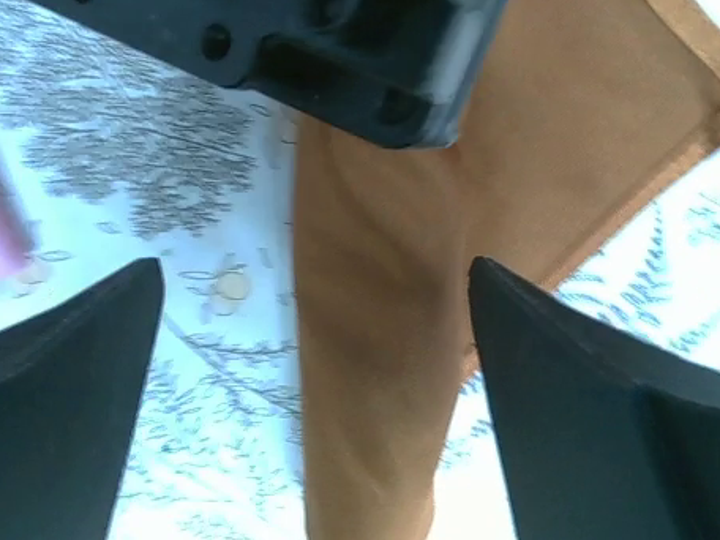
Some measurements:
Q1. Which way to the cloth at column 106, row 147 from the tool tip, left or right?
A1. Left for the cloth at column 106, row 147.

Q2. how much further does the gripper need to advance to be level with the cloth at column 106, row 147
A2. 4.0 centimetres along the approach axis.

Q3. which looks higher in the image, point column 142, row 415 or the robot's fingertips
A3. The robot's fingertips are higher in the image.

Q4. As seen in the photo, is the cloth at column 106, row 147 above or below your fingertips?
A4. The cloth at column 106, row 147 appears above the fingertips in the photo.

